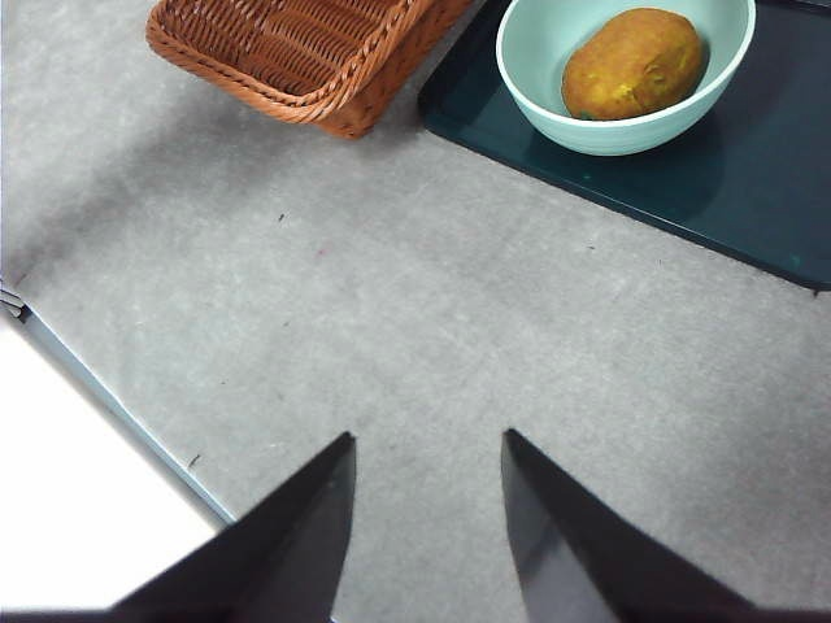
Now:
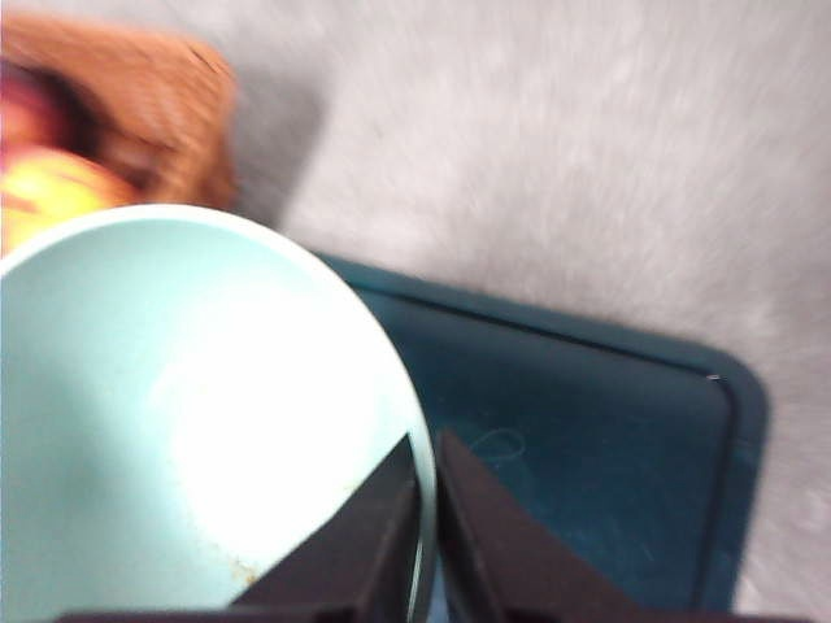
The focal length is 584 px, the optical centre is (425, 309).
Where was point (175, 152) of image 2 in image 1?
out of view
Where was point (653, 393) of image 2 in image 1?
out of view
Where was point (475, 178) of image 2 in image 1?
out of view
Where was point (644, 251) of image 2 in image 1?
out of view
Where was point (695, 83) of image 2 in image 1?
out of view
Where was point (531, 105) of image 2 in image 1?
out of view
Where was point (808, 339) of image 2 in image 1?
out of view
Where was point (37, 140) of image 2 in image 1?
out of view
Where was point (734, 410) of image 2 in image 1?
out of view
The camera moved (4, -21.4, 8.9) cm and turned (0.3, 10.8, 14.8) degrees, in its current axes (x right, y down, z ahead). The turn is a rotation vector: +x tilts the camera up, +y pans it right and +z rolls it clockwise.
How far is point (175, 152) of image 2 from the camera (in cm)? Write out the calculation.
In image 1: out of view, so can't triangulate
Estimated depth ≈ 33.1 cm
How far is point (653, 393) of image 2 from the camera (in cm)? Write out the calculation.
In image 1: out of view, so can't triangulate
Estimated depth ≈ 24.6 cm
